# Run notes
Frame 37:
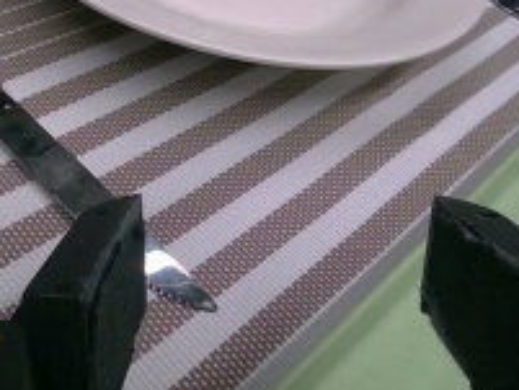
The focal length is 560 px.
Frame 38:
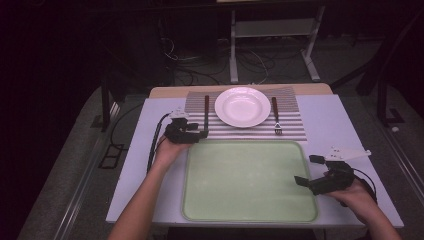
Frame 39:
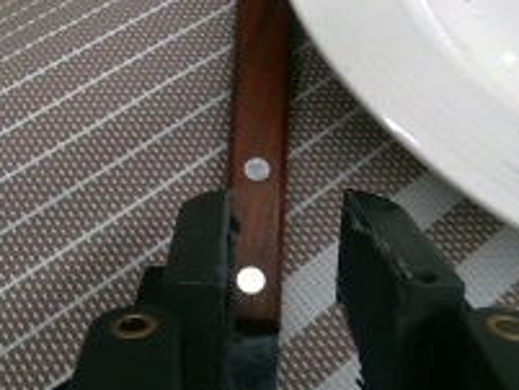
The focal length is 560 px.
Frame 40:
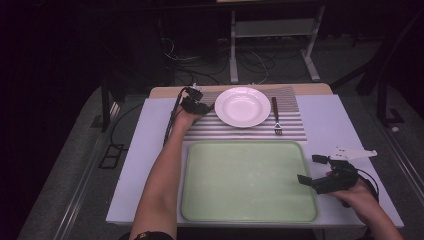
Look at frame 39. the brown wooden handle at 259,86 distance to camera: 12.9 cm
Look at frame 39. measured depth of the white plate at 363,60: 11.5 cm
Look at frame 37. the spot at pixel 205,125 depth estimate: 20.5 cm
